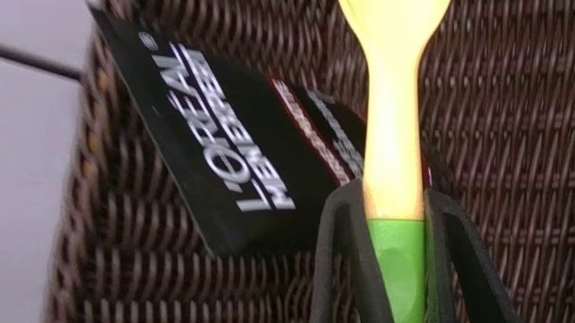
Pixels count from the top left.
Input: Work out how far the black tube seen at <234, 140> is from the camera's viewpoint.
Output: Roughly 5.6 inches from the viewpoint.
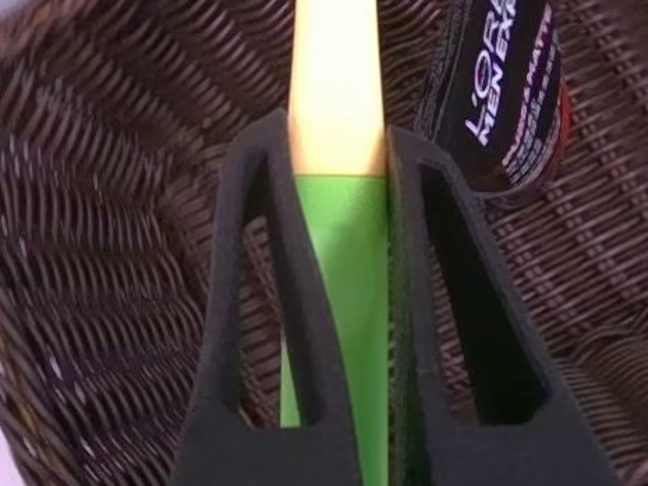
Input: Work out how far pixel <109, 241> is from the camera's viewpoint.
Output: Roughly 12.3 inches from the viewpoint.
